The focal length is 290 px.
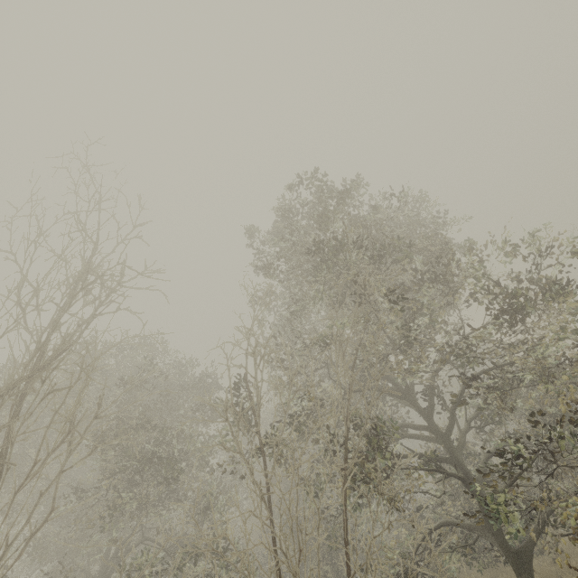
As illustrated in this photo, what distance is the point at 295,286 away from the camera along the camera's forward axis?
34.5 ft

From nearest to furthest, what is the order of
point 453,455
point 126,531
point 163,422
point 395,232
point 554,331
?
point 554,331
point 453,455
point 395,232
point 163,422
point 126,531

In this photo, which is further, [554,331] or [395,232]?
[395,232]

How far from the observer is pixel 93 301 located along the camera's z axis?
770 cm

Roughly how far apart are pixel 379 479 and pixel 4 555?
23.4ft

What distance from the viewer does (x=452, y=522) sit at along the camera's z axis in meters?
8.91

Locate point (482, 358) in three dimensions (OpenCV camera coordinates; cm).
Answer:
(464, 168, 692)

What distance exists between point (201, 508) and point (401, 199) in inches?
517

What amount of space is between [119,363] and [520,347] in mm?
16287

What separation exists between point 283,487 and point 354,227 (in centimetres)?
1831

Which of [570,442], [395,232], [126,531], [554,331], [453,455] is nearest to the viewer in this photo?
[570,442]

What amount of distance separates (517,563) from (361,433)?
20.1 feet

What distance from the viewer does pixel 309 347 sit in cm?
954

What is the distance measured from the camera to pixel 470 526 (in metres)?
8.58

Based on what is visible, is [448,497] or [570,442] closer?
[570,442]

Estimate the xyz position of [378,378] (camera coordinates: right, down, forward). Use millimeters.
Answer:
(2134, 2134, 6863)

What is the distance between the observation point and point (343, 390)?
33.0 feet

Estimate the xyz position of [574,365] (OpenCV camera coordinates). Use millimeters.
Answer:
(6309, 1684, 6379)

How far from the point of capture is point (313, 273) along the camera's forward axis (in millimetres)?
9617

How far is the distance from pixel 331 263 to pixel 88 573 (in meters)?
16.0

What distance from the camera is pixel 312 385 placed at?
24.6ft

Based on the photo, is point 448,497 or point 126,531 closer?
point 448,497

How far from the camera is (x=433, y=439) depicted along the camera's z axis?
32.4 feet
